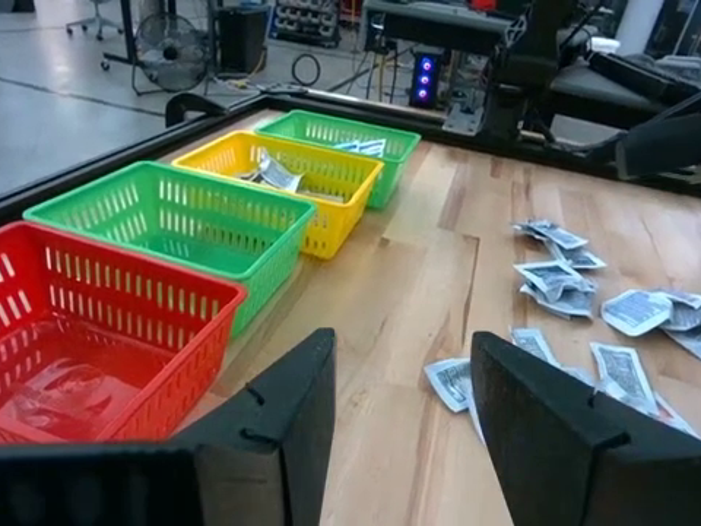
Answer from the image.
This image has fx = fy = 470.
**Question:** If the red basket located at [60, 333] stays put, does the gripper need to shift left to align with it? Format: JSON
**Answer:** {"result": true}

**Question:** In the frame, are the gripper jaws left or right of the yellow basket located at [339, 174]? Format: JSON
**Answer:** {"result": "right"}

**Question:** vertically in the picture, does the red basket located at [60, 333] go down or up to reach the yellow basket located at [339, 174]? Format: JSON
**Answer:** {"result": "up"}

